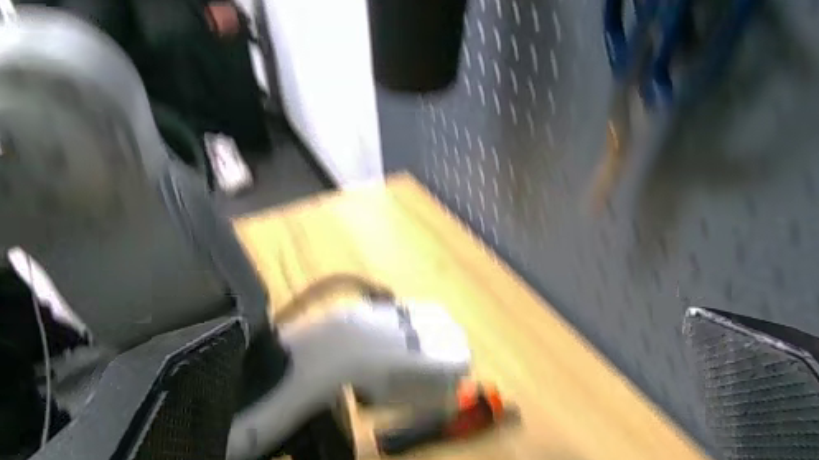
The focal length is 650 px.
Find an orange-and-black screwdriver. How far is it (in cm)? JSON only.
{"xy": [478, 411], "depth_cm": 43.3}
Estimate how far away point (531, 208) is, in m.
0.530
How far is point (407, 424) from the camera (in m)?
0.429
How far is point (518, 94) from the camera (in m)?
0.483
